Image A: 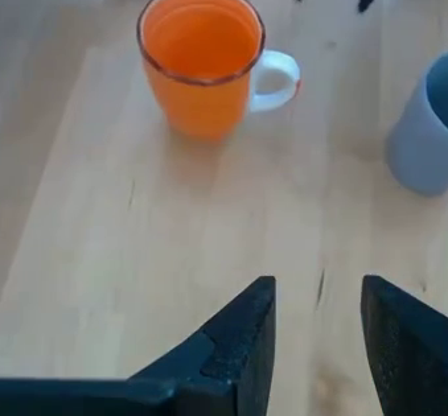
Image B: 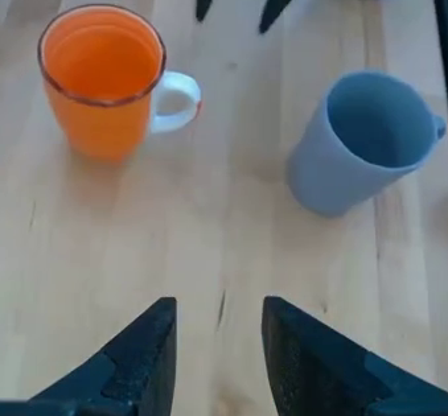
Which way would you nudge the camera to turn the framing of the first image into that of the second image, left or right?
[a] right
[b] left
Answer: a
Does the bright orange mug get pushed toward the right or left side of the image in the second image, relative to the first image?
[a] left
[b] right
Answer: a
